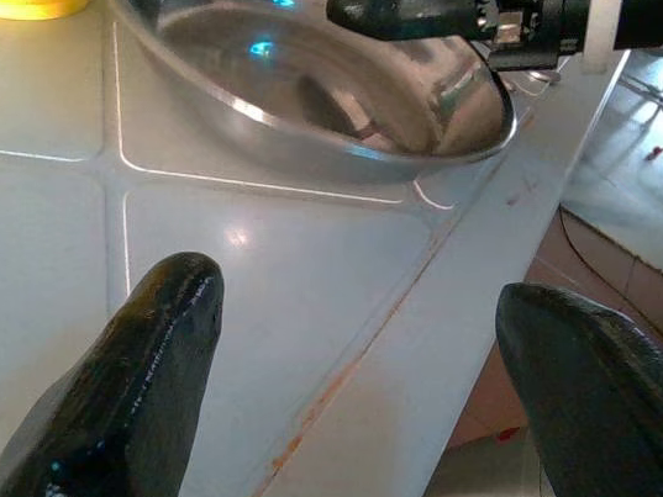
**Question:** Report the point-to-point distance between the spot at (641, 408) and the spot at (312, 151). Give it in mm. Leave out the unit.
**Answer:** 122

**Question:** Which is at a greater distance from the camera, the spot at (194, 363) or the spot at (508, 210)?
**Answer:** spot at (508, 210)

**Question:** Between the spot at (312, 151) and the spot at (647, 410), which is further from where the shot was taken?
**Answer:** spot at (312, 151)

**Question:** how far away is the spot at (33, 363) from the camera in this shot
Give it in mm. Leave out the unit.
**Answer:** 111

**Question:** Which is farther out, the spot at (433, 287) or the spot at (641, 408)?
**Answer:** spot at (433, 287)

**Question:** how far is it the spot at (194, 363) to the spot at (433, 287)
Give it in mm. Leave out the unit.
**Answer:** 98

